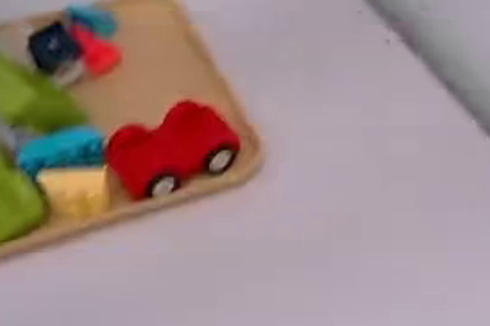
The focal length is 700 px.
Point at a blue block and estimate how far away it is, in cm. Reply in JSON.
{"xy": [99, 20], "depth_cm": 63.6}
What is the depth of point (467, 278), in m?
0.479
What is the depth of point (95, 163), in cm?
52.8
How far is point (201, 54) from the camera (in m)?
0.631
